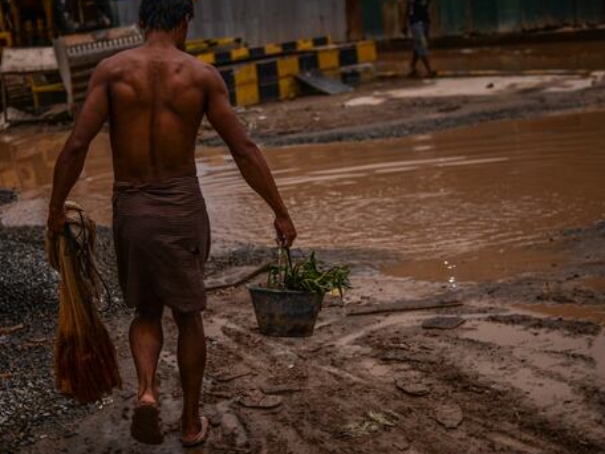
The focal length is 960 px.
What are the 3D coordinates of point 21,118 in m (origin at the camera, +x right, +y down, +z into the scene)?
(-4.81, -1.86, 16.18)

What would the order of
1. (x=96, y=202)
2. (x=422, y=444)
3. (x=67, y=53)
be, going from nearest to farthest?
1. (x=422, y=444)
2. (x=96, y=202)
3. (x=67, y=53)

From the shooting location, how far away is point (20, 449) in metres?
4.02

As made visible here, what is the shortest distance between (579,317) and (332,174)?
4.74 m

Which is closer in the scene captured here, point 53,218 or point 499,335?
point 53,218

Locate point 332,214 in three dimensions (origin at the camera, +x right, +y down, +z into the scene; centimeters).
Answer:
(24, -11, 804)

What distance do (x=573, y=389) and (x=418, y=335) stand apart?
979 millimetres

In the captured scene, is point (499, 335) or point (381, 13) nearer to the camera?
point (499, 335)

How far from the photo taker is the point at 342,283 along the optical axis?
459 cm

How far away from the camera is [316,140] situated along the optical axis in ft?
37.7

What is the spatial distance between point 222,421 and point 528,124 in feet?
24.8

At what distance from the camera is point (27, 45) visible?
58.4 ft

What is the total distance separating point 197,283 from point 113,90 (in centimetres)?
84

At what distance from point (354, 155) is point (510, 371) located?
606 centimetres

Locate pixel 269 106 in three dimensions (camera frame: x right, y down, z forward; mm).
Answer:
(-500, -1838, 14722)

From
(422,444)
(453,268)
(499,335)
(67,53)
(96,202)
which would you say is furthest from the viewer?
(67,53)

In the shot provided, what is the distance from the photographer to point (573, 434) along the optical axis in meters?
3.81

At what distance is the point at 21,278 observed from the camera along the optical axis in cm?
638

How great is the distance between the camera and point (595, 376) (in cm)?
433

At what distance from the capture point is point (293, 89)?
619 inches

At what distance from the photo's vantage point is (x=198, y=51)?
1873 centimetres

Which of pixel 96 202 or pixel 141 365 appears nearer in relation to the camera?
pixel 141 365

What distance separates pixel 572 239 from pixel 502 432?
2926mm
